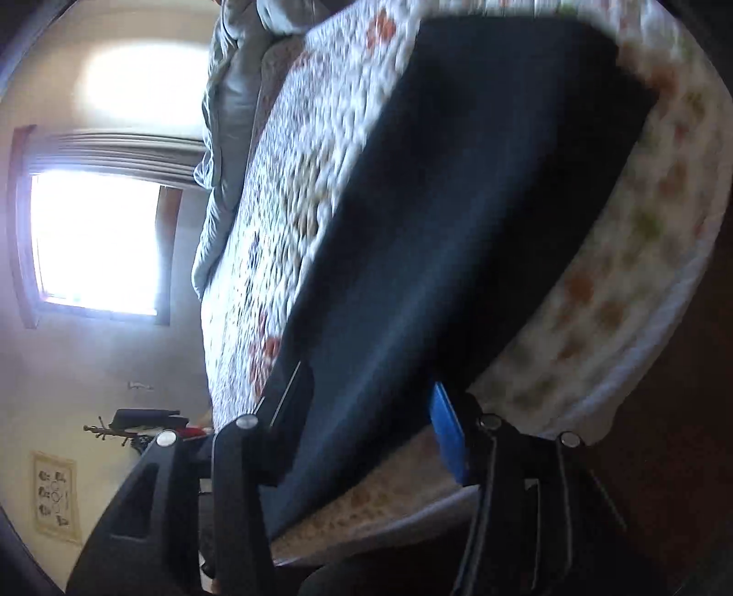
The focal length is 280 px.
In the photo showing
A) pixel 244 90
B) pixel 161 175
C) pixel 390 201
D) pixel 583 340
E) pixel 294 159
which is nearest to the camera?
pixel 583 340

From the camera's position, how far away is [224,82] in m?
0.489

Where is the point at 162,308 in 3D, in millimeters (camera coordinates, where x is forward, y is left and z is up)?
(2064, 1871, -73)

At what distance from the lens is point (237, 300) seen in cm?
54.3

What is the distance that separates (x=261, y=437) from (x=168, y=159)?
208.5cm

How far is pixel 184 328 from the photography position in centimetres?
227.5

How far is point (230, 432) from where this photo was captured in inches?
2.81

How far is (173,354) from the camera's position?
92.11 inches

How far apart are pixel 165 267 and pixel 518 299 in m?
2.531

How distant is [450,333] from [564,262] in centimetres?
5.6

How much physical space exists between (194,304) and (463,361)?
2.637 meters

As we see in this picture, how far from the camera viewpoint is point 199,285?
1564 millimetres

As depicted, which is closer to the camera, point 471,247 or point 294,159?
point 471,247

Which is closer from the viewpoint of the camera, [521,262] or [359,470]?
[521,262]

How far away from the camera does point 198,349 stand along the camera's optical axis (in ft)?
8.061

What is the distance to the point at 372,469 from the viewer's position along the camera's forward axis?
0.162 m

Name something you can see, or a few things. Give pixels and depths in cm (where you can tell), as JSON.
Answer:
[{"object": "pants", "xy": [449, 220], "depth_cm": 11.2}, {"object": "bright window", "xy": [92, 239]}]

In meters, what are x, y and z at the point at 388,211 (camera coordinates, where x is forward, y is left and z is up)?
(0.143, -0.010, 0.047)
